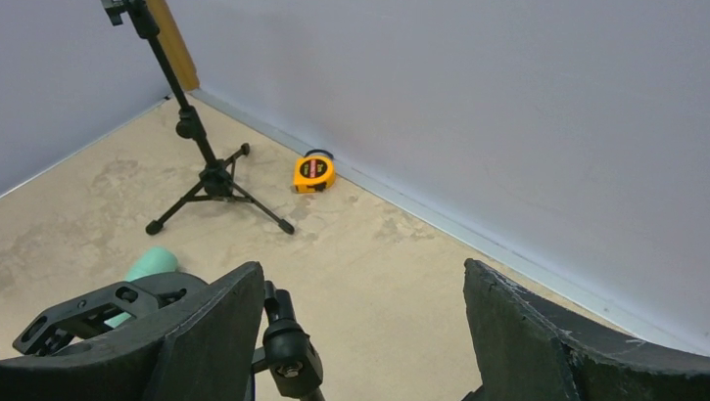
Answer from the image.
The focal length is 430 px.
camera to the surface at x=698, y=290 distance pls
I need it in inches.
about 14.9 inches
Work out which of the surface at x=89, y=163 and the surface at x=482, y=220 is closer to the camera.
the surface at x=482, y=220
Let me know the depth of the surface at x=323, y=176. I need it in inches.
about 23.4 inches
